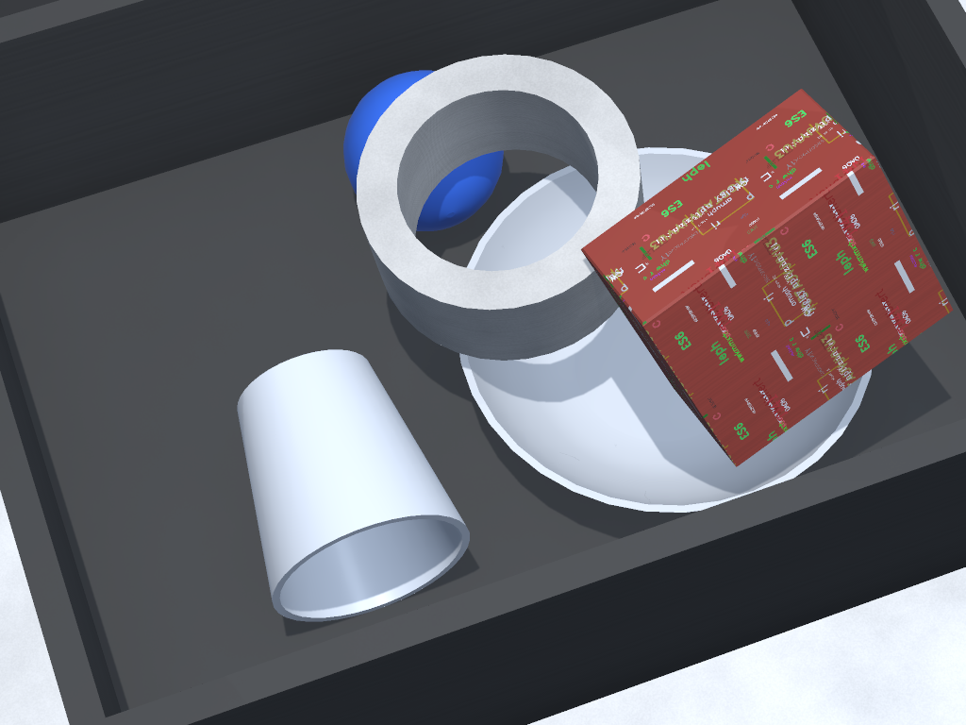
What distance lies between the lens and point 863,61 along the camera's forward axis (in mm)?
952

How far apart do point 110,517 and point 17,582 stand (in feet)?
0.145

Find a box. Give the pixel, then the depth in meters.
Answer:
(771, 275), 0.784 meters

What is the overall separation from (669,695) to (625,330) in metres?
0.157

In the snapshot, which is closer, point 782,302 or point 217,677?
point 782,302

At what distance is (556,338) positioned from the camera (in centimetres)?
85.2

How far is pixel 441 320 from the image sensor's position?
33.12 inches

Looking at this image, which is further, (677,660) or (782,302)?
(677,660)

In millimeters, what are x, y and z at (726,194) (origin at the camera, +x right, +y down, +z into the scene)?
(86, -59, 794)

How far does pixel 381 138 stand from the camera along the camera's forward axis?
2.796 ft

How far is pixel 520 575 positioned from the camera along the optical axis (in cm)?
75.5

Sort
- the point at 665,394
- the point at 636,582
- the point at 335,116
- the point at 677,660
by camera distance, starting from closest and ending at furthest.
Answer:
1. the point at 636,582
2. the point at 677,660
3. the point at 665,394
4. the point at 335,116

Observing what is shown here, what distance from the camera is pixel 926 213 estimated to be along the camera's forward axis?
36.91 inches

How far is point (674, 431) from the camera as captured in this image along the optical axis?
90.6cm

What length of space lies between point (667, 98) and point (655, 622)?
0.908ft

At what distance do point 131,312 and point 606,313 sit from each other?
0.690 ft

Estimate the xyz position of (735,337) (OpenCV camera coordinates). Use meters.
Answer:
(0.089, -0.009, 0.794)

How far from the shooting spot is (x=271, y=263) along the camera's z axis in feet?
3.119
